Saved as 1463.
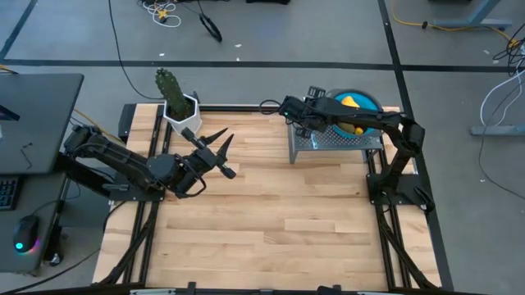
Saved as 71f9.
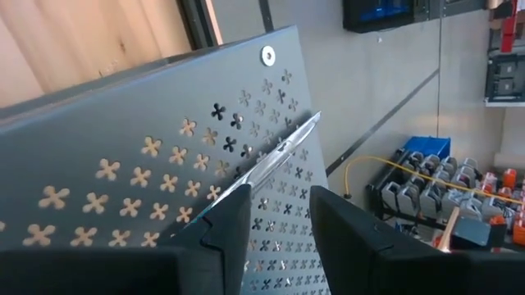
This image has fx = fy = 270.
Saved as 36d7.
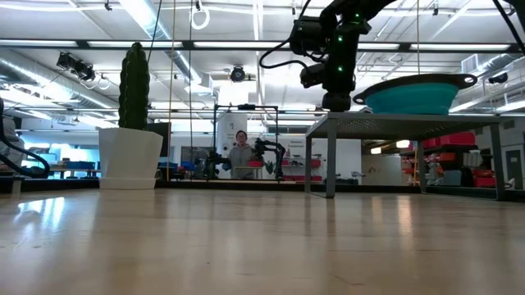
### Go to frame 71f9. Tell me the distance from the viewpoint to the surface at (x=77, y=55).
19.9 cm.

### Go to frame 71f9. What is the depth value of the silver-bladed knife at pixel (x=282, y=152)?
14.3 cm.

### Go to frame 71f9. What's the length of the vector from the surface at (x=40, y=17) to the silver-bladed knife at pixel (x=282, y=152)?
19.2 cm.

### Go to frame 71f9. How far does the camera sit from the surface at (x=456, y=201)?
213.0 cm.

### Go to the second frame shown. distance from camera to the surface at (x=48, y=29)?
18.6 cm.

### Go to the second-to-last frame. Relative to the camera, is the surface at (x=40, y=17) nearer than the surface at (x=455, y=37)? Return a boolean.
True

